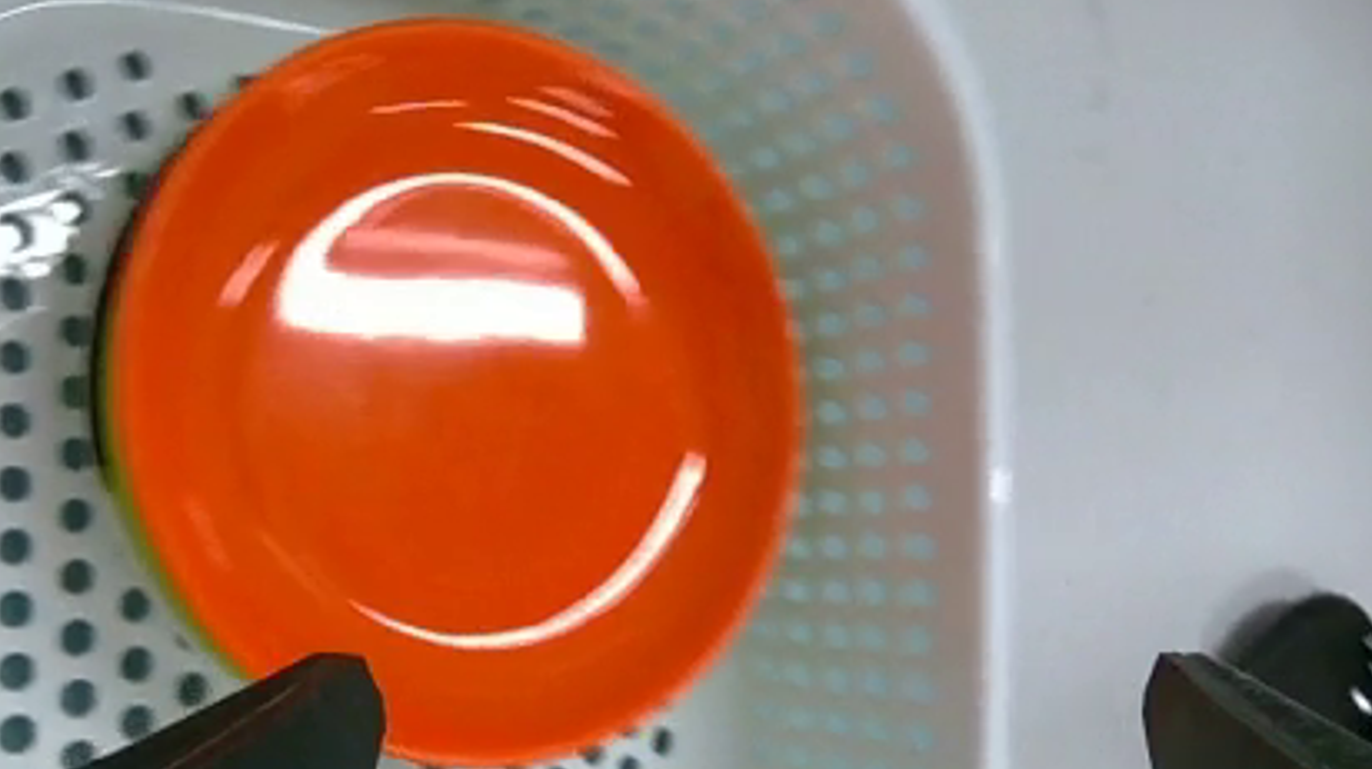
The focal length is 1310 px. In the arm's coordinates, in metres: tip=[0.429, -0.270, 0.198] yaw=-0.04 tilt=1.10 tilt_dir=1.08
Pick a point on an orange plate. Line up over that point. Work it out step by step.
Orange plate: at (454, 377)
Spot straight below the gripper: (276, 643)
Gap right in the picture ≈ 0.024 m
Gap up in the picture ≈ 0.055 m
Picture right, in the arm's axes = (cos(yaw), sin(yaw)) = (cos(-0.04), sin(-0.04)) = (0.999, -0.040)
Picture up, in the arm's axes = (-sin(yaw), cos(yaw)) = (0.040, 0.999)
Move = gap right * picture right + gap up * picture up = 0.024 * (0.999, -0.040) + 0.055 * (0.040, 0.999) = (0.026, 0.054) m
Target = tip + move = (0.429, -0.270) + (0.026, 0.054) = (0.455, -0.216) m
Length of the move = sqrt(0.026^2 + 0.054^2) = 0.060 m
Already lined up (within 0.02 m)? 0.060 >= 0.02, so no
